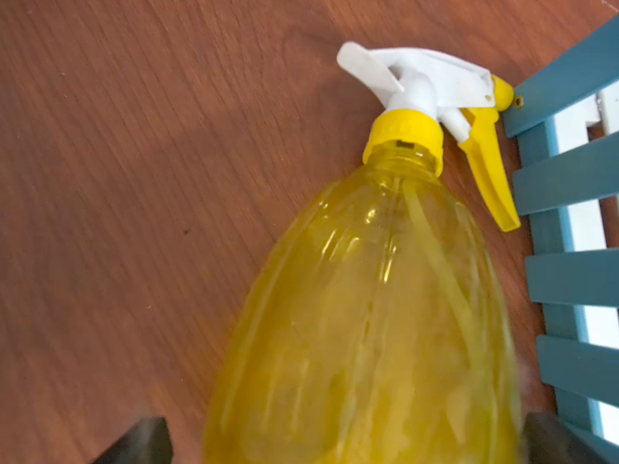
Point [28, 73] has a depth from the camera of 7 inches.
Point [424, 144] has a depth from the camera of 5 inches.
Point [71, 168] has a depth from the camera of 7 inches.
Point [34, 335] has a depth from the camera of 6 inches.
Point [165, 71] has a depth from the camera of 7 inches.
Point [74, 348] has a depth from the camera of 6 inches.
